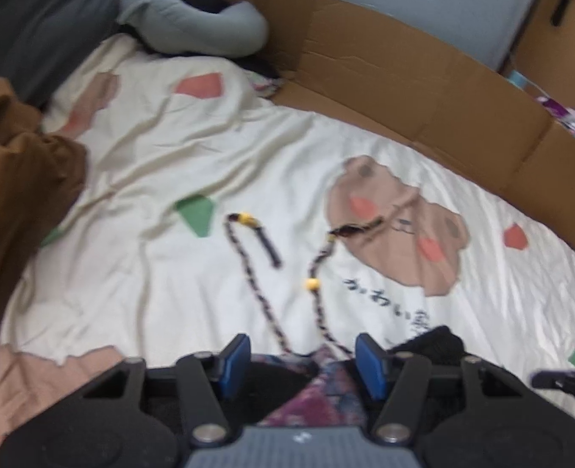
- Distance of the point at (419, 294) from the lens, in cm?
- roughly 30.8 centimeters
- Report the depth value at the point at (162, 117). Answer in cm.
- roughly 38.6 centimeters
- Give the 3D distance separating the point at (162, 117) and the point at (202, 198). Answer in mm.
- roughly 153 millimeters
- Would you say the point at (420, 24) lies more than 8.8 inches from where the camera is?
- yep
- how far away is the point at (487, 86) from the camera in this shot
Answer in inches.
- roughly 17.4 inches
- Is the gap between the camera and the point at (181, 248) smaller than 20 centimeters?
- nope
